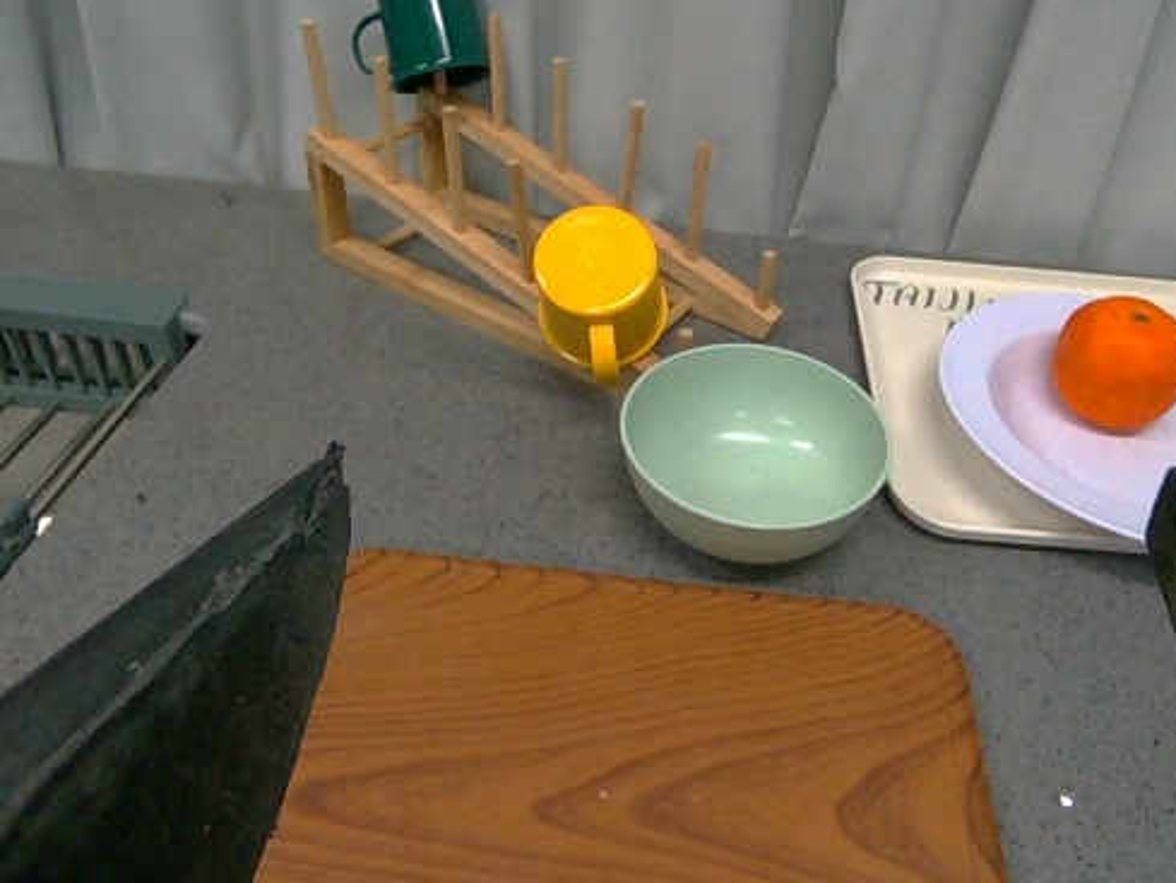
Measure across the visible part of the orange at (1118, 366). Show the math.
Actual size ≈ 8.0 cm
Endpoints: (1090, 425), (1151, 302)
Size in the image = √((1151 − 1090)² + (425 − 302)²) = 137 px
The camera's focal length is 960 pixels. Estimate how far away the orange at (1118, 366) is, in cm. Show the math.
Distance = focal length × actual size / size in the image = 960 × 8.0 / 137 = 56.1 cm
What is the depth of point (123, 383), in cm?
65.7
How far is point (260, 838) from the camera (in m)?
0.084
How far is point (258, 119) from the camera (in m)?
0.789
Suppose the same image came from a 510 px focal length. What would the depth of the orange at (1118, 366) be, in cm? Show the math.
Distance = focal length × actual size / size in the image = 510 × 8.0 / 137 = 29.8 cm
